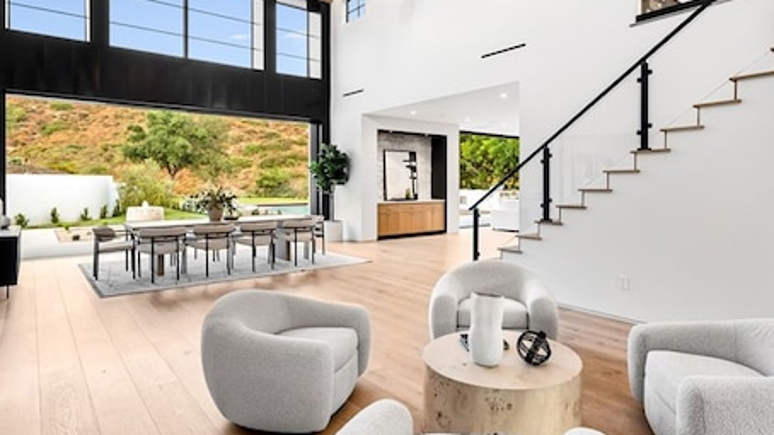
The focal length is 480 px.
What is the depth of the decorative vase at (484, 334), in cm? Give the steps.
Endpoints: (486, 294), (486, 367)
Real size ≈ 34.5 cm
Size in pixels = 367 − 294 = 73 px
Depth = focal length × real size / size in pixels = 480 × 34.5 / 73 = 226.8 cm
